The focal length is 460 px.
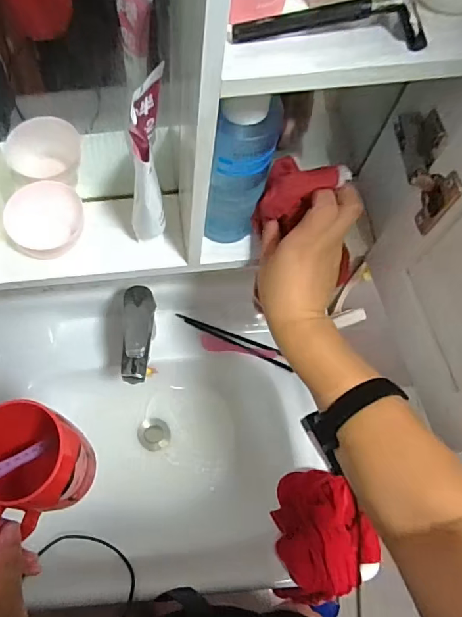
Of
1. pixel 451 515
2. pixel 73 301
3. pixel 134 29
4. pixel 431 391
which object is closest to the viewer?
pixel 451 515

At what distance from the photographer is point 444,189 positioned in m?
0.437

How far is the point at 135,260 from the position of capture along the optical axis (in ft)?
1.732

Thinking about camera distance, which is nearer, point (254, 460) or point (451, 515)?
point (451, 515)

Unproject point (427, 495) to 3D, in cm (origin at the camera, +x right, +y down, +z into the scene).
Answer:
(14.7, 14.6, 36.8)

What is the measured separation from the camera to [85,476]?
14.67 inches

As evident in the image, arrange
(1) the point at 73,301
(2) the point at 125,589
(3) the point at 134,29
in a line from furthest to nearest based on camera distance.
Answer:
(1) the point at 73,301 → (2) the point at 125,589 → (3) the point at 134,29

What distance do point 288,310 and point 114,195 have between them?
233 mm

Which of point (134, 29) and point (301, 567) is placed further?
point (301, 567)

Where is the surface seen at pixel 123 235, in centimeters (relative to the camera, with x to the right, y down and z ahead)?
(-12.5, -7.9, 52.6)

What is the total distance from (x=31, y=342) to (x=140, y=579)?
467mm

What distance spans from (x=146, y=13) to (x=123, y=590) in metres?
0.662

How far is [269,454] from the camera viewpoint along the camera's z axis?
78.5 centimetres

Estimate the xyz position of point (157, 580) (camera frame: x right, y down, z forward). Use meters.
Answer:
(-0.133, 0.490, 0.767)

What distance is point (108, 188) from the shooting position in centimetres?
52.2

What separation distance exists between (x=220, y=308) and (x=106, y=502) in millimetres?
402

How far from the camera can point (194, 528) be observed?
0.787 m

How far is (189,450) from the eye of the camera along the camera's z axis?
2.660 ft

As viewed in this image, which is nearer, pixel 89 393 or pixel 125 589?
pixel 125 589

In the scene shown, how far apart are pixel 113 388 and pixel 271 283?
42.6 centimetres

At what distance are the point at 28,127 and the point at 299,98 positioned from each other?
307 millimetres

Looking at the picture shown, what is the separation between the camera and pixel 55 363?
0.752m

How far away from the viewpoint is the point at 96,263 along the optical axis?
0.514 meters
